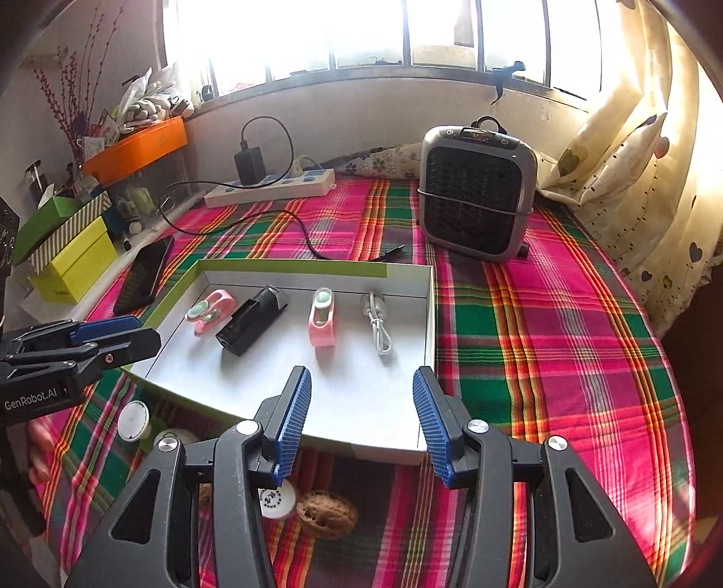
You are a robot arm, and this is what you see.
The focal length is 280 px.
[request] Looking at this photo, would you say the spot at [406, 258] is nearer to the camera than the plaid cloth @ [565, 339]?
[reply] No
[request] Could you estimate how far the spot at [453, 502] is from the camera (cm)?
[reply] Its depth is about 12.3 cm.
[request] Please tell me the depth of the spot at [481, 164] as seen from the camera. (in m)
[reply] 0.211 m or so.
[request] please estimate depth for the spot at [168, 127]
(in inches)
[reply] Estimated at 15.6 in.
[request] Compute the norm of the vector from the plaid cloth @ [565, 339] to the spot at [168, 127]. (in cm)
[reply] Somewhere around 74.1 cm.
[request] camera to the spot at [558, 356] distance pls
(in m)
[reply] Depth: 0.183 m.
